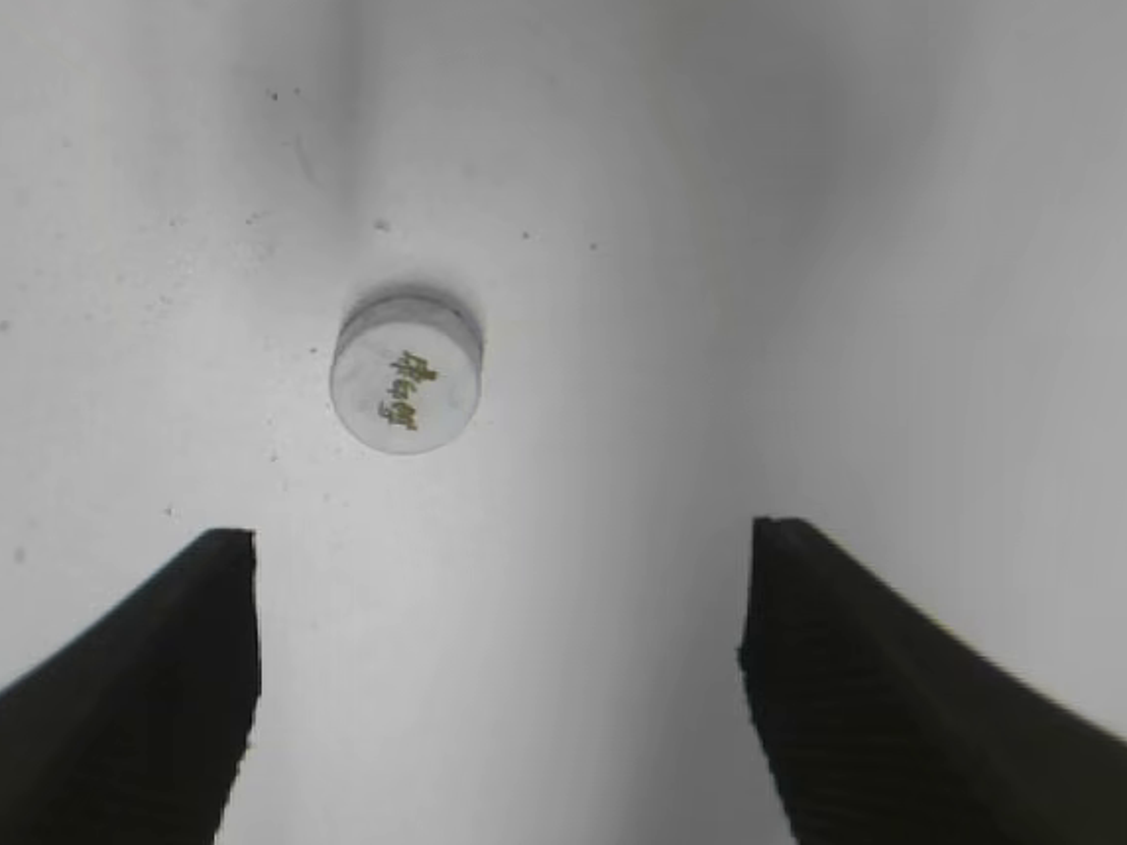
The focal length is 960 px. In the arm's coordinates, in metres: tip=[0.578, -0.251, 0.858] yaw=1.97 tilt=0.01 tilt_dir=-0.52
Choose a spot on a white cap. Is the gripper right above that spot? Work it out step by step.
White cap: pixel (406, 376)
Where the gripper would land: (504, 356)
Error right in the image ≈ -0.018 m
Error up in the image ≈ 0.000 m
Image right, in the arm's axes = (cos(yaw), sin(yaw)) = (cos(1.97), sin(1.97)) = (-0.389, 0.921)
Image up, in the arm's axes = (-sin(yaw), cos(yaw)) = (-0.921, -0.389)
Move = error right · image right + error up · image up = -0.018 · (-0.389, 0.921) + 0.000 · (-0.921, -0.389) = (0.007, -0.017) m
Goal = tip + move = (0.578, -0.251) + (0.007, -0.017) = (0.585, -0.268) m
Distance to move = √(0.007² + (-0.017)²) = 0.018 m
Lined up (within 0.02 m)? 0.018 < 0.02, so yes
